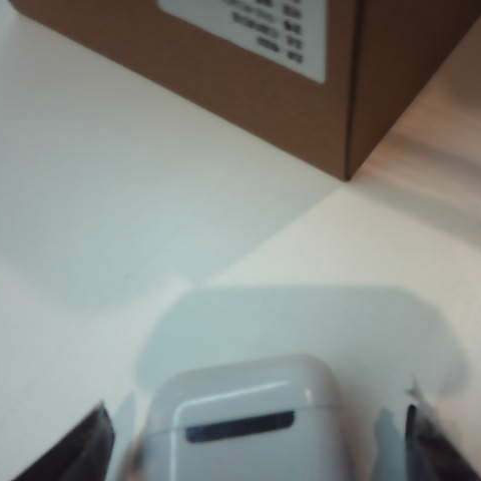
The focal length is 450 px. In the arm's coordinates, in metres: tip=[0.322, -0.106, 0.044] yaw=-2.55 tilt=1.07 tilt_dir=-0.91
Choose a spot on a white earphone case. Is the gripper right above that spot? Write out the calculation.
White earphone case: pixel (247, 421)
Where the gripper would land: (271, 440)
Gap right in the picture ≈ -0.007 m
Gap up in the picture ≈ 0.004 m
Picture right, in the arm's axes = (cos(yaw), sin(yaw)) = (cos(-2.55), sin(-2.55)) = (-0.830, -0.558)
Picture up, in the arm's axes = (-sin(yaw), cos(yaw)) = (0.558, -0.830)
Move = gap right × picture right + gap up × picture up = -0.007 × (-0.830, -0.558) + 0.004 × (0.558, -0.830) = (0.008, 0.001) m
New position = tip + move = (0.322, -0.106) + (0.008, 0.001) = (0.330, -0.105) m
Length of the move = √(0.008² + 0.001²) = 0.008 m
Lined up (within 0.02 m)? 0.008 < 0.02, so yes
